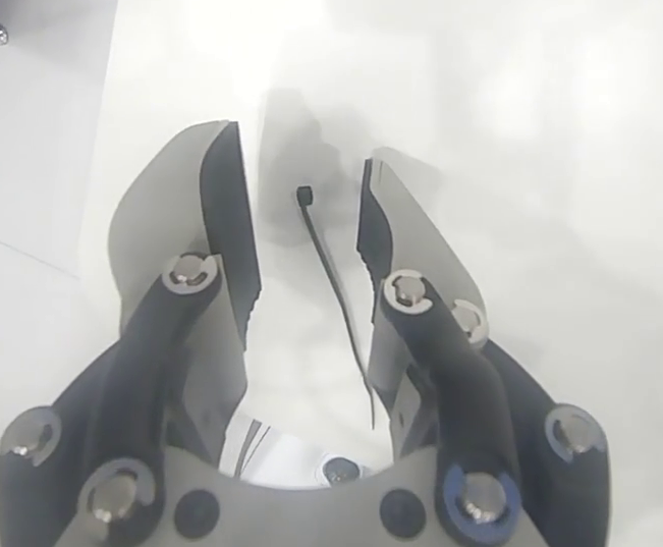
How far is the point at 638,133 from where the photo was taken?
0.117m

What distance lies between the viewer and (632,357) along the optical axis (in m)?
0.158

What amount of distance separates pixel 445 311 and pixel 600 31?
0.249 ft

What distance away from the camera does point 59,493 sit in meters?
0.069

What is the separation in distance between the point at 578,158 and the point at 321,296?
0.287 feet

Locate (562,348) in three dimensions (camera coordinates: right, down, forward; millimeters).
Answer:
(72, 23, 161)

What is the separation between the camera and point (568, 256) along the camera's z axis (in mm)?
141

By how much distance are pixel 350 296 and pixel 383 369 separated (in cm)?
7.3

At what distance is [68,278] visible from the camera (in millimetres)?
1112

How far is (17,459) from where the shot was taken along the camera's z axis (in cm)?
7.0

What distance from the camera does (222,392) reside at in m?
0.093

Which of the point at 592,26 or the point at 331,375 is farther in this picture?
the point at 331,375

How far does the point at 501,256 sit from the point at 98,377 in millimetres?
110

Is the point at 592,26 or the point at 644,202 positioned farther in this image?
the point at 644,202

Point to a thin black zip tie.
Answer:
(332,282)

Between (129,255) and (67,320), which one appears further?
(67,320)

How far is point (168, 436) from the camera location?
2.89 inches

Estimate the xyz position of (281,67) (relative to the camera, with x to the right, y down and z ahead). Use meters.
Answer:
(-0.013, -0.054, 0.122)
